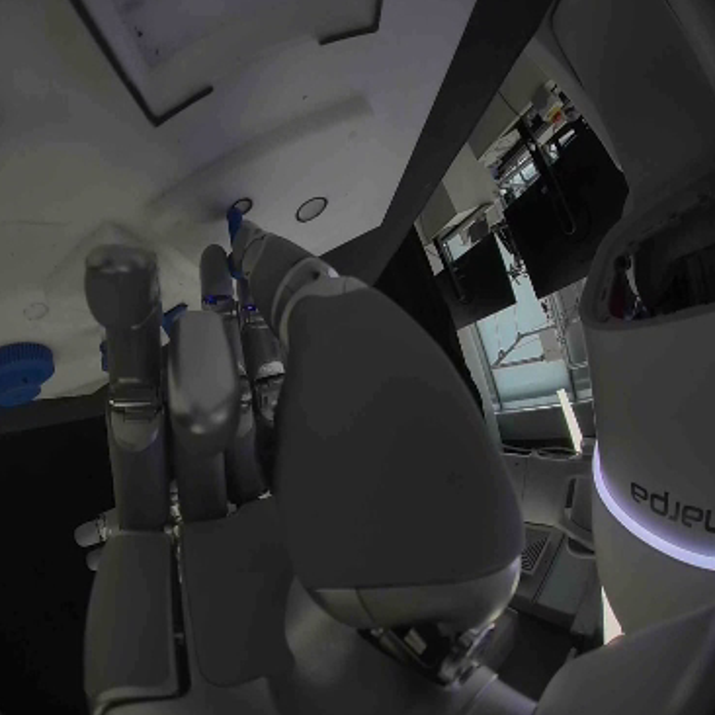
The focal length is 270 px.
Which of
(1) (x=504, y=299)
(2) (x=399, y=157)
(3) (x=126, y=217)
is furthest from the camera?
(1) (x=504, y=299)

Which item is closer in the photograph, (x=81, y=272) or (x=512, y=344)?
(x=81, y=272)

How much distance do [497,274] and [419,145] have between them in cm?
145.2

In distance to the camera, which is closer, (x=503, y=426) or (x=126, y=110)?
(x=126, y=110)

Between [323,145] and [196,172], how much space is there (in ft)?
0.19

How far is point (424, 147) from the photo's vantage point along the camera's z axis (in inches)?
6.76

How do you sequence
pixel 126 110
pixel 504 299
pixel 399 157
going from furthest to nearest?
pixel 504 299 > pixel 399 157 > pixel 126 110

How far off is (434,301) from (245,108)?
147.0cm

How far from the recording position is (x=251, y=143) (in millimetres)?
88

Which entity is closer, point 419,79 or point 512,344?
point 419,79

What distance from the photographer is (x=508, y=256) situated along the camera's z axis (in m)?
2.73

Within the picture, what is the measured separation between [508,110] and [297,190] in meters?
1.01

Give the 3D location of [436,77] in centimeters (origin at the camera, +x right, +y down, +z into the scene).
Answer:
(4.7, -11.6, 10.6)

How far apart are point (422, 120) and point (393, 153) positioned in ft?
0.09

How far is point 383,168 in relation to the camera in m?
0.17

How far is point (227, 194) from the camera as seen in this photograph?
10.0 cm

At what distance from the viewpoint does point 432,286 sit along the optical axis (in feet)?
4.76

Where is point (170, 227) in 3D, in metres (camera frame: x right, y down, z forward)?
(-0.087, -0.049, 0.097)

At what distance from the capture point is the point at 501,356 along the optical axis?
359.1 cm

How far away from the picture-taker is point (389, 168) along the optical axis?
17.3 cm

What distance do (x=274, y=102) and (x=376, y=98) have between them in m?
0.05

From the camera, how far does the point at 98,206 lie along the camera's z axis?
0.06m

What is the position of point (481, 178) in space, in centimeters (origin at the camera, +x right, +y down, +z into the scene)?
(75.8, -81.3, 133.5)
